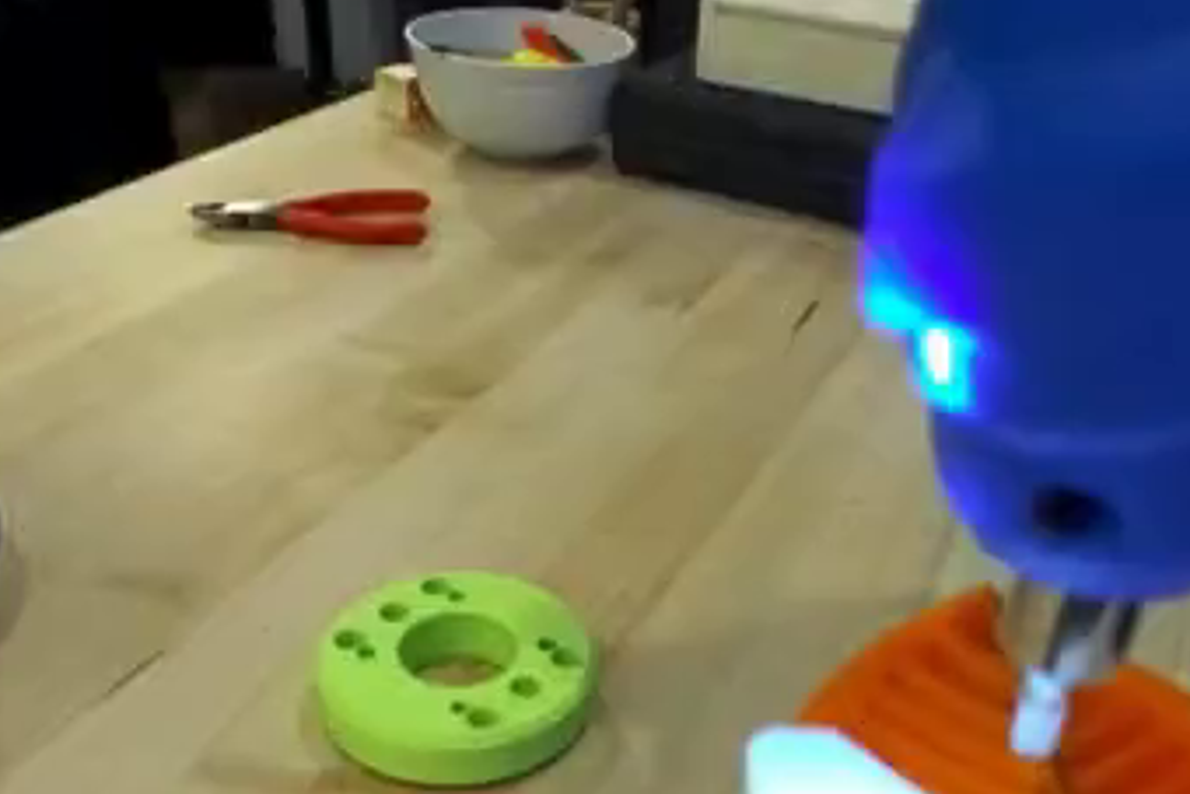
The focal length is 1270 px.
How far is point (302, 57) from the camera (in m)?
2.802
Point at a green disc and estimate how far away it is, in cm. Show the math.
Pixel: (460, 652)
Opposite edges: (316, 680), (596, 680)
Span in the image = 596 - 316 = 280 px
True span ~ 8.6 cm
Depth = focal length * true span / span in the image = 1270 * 8.6 / 280 = 39.0 cm
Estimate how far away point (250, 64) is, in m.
2.472
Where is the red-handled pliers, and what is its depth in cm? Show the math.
Pixel: (351, 215)
Opposite edges: (197, 216), (418, 216)
Span in the image = 418 - 197 = 221 px
True span ~ 12.4 cm
Depth = focal length * true span / span in the image = 1270 * 12.4 / 221 = 71.3 cm
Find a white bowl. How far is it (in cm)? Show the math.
Pixel: (523, 113)
Opposite edges: (421, 83), (614, 83)
Span in the image = 614 - 421 = 193 px
True span ~ 12.4 cm
Depth = focal length * true span / span in the image = 1270 * 12.4 / 193 = 81.6 cm
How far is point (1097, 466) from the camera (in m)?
0.097
